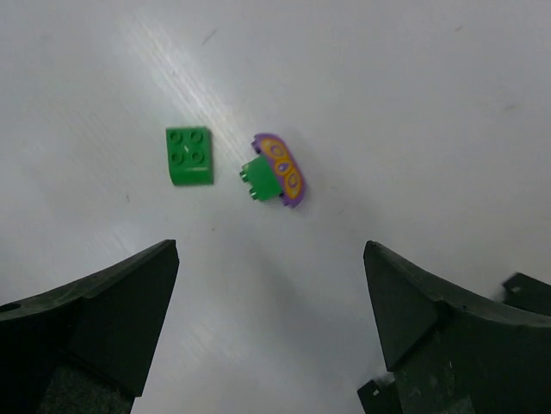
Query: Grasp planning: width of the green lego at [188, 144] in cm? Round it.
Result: Approx. 3 cm.
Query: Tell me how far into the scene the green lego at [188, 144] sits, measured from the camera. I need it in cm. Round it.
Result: Approx. 27 cm.
